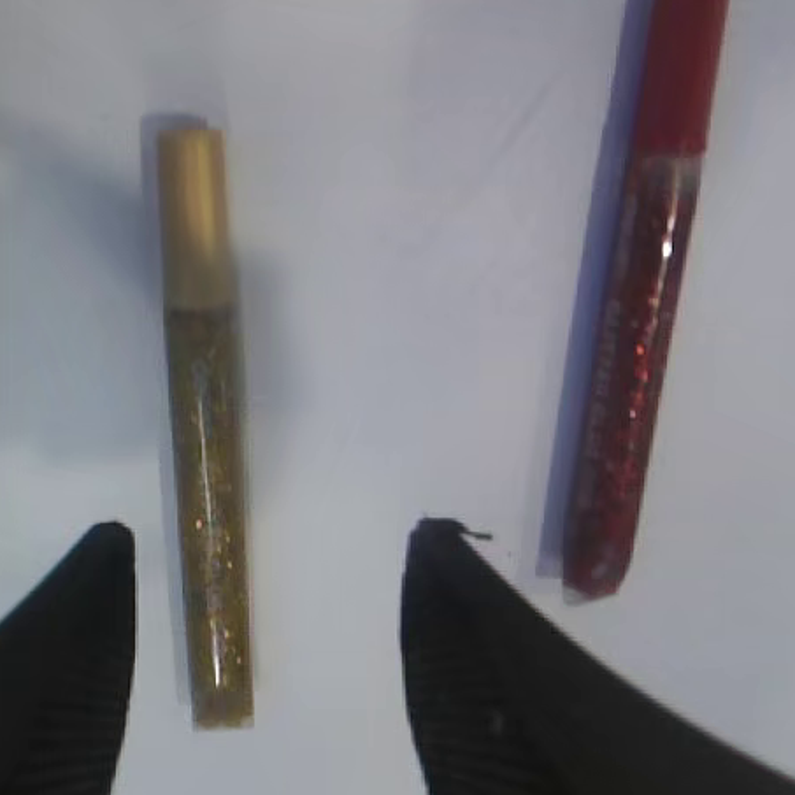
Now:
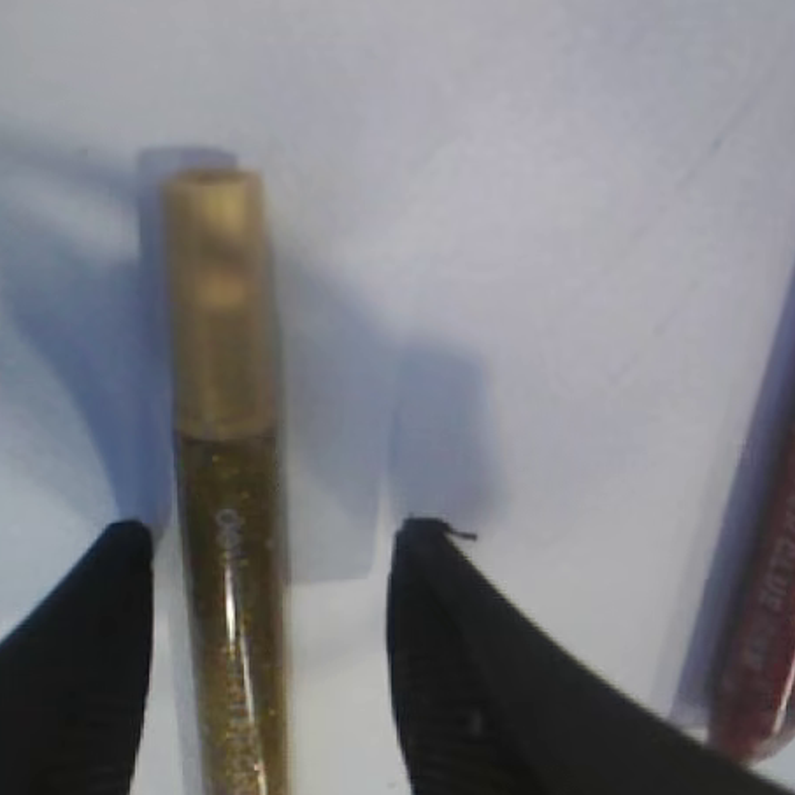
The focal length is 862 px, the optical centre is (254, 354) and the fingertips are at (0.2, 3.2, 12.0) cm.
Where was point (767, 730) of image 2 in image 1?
[602, 557]
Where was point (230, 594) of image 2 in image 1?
[202, 428]
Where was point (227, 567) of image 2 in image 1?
[199, 405]
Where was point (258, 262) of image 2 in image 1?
[219, 192]
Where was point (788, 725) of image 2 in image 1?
[617, 553]
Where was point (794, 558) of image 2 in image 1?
[603, 417]
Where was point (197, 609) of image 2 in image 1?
[178, 441]
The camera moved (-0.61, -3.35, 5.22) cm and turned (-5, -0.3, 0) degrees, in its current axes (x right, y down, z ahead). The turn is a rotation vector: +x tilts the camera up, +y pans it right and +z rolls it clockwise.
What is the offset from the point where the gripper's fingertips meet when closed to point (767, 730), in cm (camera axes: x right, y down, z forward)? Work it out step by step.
In image 1: (602, 557)
Lens distortion: small
Corrected for the turn = (602, 557) rotated by (5, 0.3, 0) degrees = (601, 479)
Parallax in y = 479 − 730 = -251 px
Pixels from centre = 479 − 354 = 125 px
Depth = (focal length × move down − pixels from centre × move ahead) / parallax = (862 × (-3.35) − 125 × 5.22) / (-251) = (-2887.7 − 652.5) / (-251) = -3540.2 / (-251) = 14.1 cm
Right of the camera = (x − centre x) × depth / focal length = (767 − 254) × 14.1 / 862 = 8.4 cm
Down from the camera = (y − centre y) × depth / focal length = (730 − 354) × 14.1 / 862 = 6.2 cm
From the fingertips = (right, down, depth) − fingertips = (8.4, 6.2, 14.1) − (0.2, 3.2, 12.0) = (8.2, 3.0, 2.1) cm
Is that point where the fingertips would close? no
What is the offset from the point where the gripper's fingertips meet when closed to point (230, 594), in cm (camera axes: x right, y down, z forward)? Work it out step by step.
In image 1: (202, 428)
Lens distortion: small
Corrected for the turn = (202, 428) rotated by (5, 0.3, 0) degrees = (207, 353)
Parallax in y = 353 − 594 = -241 px
Pixels from centre = 353 − 354 = -1 px
Depth = (focal length × move down − pixels from centre × move ahead) / parallax = (862 × (-3.35) − (-1) × 5.22) / (-241) = (-2887.7 − (-5.22)) / (-241) = -2882.48 / (-241) = 12.0 cm
Right of the camera = (x − centre x) × depth / focal length = (230 − 254) × 12.0 / 862 = -0.3 cm
Down from the camera = (y − centre y) × depth / focal length = (594 − 354) × 12.0 / 862 = 3.3 cm
From the fingertips = (right, down, depth) − fingertips = (-0.3, 3.3, 12.0) − (0.2, 3.2, 12.0) = (-0.5, 0.1, 0.0) cm
Is that point where the fingertips would close? yes
